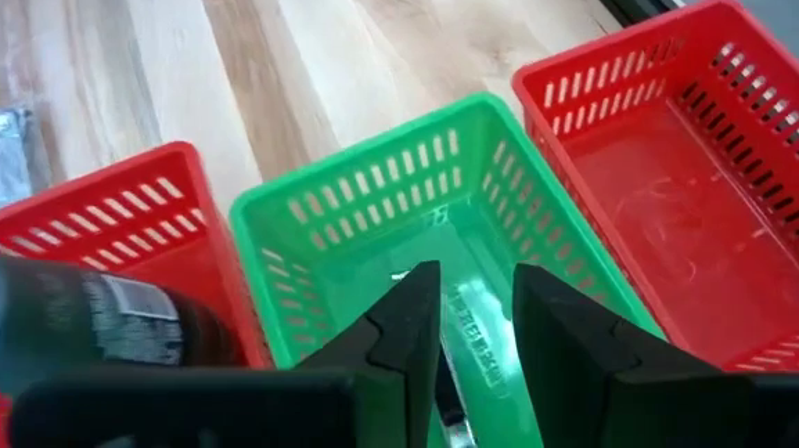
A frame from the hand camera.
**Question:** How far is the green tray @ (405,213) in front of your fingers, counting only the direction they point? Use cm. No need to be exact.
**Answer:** 10 cm

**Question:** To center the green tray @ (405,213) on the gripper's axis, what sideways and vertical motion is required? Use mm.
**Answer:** left: 25 mm and down: 24 mm

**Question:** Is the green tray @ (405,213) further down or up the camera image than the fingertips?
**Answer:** up

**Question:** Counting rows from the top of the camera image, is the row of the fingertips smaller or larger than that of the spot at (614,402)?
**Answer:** smaller

